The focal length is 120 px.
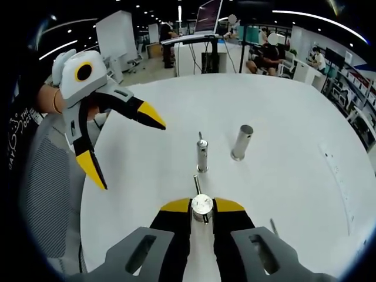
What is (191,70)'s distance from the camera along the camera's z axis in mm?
1676

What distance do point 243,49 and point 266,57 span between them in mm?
660

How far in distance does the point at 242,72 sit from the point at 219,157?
2.017 m

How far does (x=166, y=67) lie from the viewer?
303.2 centimetres

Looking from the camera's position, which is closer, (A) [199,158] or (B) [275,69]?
(A) [199,158]

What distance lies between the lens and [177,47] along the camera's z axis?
1415 mm

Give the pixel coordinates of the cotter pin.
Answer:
[196,183]

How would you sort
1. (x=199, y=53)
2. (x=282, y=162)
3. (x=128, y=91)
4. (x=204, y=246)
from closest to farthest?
1. (x=204, y=246)
2. (x=128, y=91)
3. (x=282, y=162)
4. (x=199, y=53)

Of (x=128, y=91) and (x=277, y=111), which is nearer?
(x=128, y=91)

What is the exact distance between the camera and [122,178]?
0.622ft

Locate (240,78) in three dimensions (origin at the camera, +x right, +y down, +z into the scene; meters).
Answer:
(0.185, -0.270, 0.441)

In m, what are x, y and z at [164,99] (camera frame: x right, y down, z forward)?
(-0.091, -0.130, 0.344)

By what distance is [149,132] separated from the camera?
25.9 centimetres

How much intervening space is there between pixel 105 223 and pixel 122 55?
3.646 metres

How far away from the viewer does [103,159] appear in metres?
0.217

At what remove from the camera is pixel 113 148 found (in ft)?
0.774

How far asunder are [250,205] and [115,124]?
1.180 ft

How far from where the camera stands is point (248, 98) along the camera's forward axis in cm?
33.6
